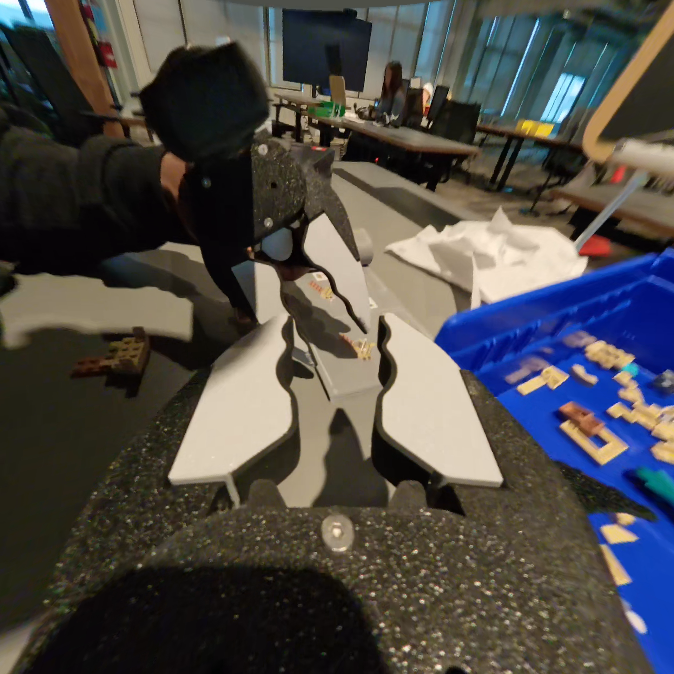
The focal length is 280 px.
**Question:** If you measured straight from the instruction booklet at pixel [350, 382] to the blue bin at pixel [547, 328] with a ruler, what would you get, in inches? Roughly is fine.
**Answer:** 6 in

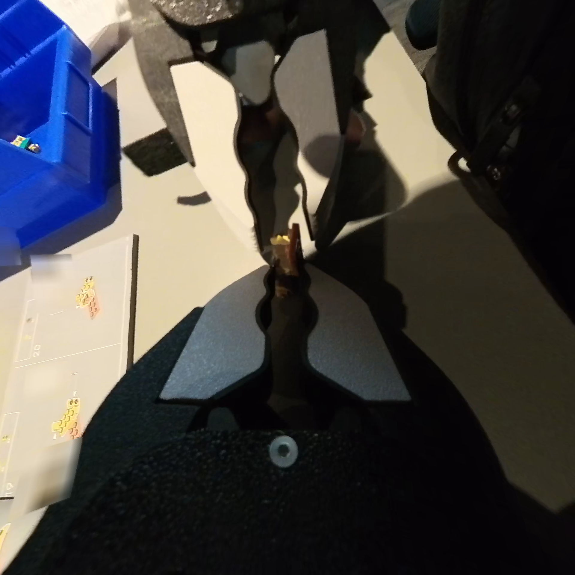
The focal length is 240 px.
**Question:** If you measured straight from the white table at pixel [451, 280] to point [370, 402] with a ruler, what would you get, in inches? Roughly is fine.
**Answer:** 4 in

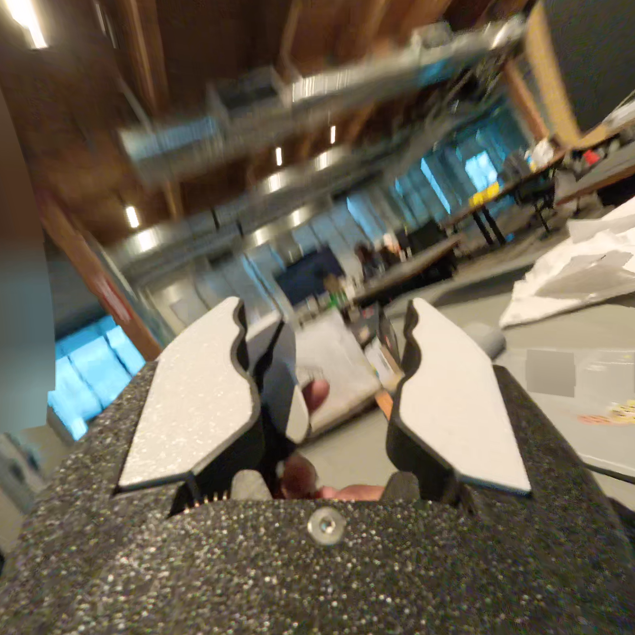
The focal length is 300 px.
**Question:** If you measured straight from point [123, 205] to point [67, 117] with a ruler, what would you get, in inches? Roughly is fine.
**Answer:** 51 in

